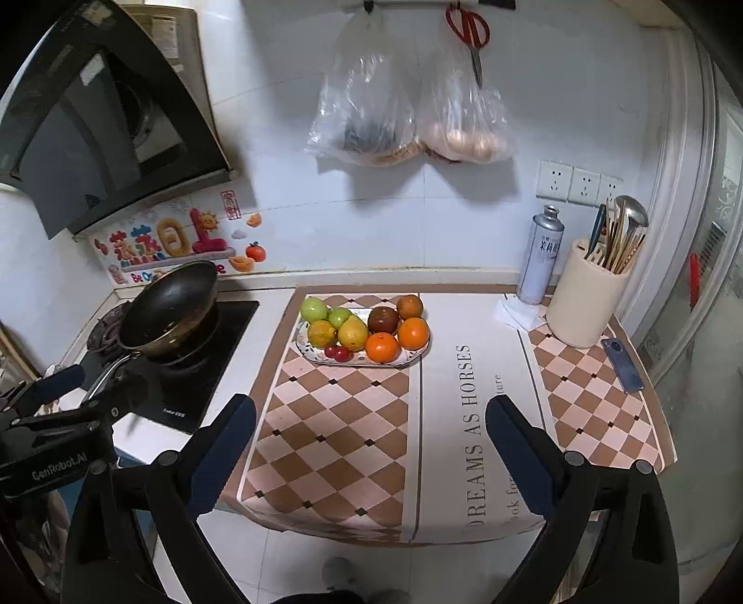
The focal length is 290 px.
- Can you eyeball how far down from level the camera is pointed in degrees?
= 40
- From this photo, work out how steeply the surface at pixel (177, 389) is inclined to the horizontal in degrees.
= 1
